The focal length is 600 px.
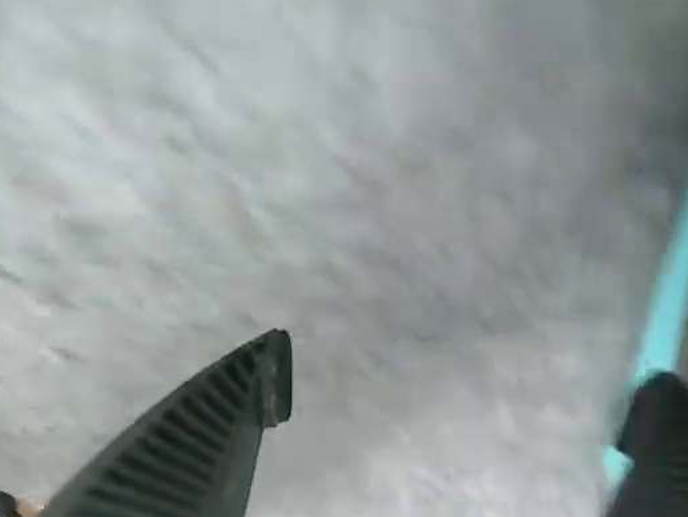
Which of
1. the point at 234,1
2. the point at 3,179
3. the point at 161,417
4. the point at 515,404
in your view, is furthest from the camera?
the point at 515,404

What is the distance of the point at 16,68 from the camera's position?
172 mm

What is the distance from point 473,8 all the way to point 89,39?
0.346 feet

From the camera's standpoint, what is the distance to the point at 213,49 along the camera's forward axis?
0.548 feet

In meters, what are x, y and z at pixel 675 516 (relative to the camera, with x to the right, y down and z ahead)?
(0.044, 0.034, 0.081)

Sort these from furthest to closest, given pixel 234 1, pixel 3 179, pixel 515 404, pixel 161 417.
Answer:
pixel 515 404
pixel 3 179
pixel 234 1
pixel 161 417

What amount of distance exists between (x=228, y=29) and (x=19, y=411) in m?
0.170

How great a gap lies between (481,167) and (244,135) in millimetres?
71

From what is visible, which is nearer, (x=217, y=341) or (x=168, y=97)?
(x=168, y=97)

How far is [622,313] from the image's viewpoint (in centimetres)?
20.0

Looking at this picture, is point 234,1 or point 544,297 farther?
point 544,297

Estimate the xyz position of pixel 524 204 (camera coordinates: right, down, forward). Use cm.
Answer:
(5.5, -1.6, 18.4)

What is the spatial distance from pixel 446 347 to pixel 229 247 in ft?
0.271

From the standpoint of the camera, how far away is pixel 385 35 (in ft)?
0.534

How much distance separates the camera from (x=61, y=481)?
0.252m

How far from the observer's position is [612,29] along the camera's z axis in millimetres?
159

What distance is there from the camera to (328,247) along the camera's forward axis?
7.65 inches

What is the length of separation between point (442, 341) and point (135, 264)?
108 mm

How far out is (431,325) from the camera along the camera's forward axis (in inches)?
8.14

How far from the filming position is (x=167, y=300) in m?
0.207

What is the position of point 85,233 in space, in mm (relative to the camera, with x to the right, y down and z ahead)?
(-85, -8, 197)

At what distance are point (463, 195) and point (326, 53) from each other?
2.30 inches
